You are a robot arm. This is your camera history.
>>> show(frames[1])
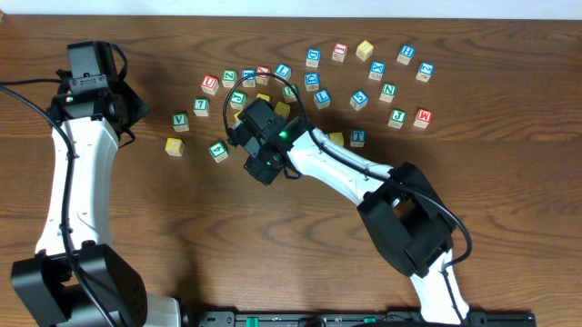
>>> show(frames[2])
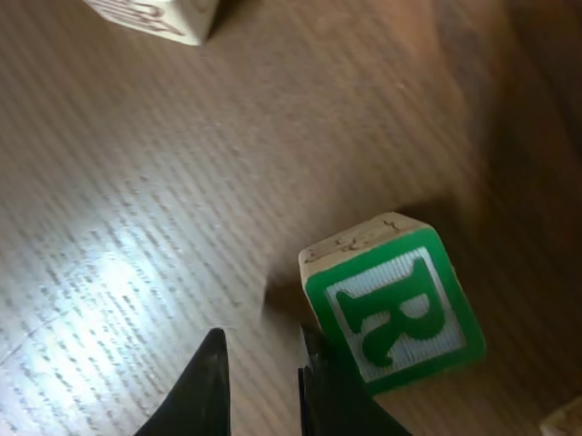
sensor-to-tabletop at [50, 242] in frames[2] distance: 0.112 meters
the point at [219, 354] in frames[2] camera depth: 0.078 meters
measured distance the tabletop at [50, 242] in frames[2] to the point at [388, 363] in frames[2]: 0.100 meters
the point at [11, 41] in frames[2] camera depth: 0.106 meters
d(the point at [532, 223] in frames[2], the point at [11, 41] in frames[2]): 0.156 meters
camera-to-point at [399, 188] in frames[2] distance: 0.111 meters
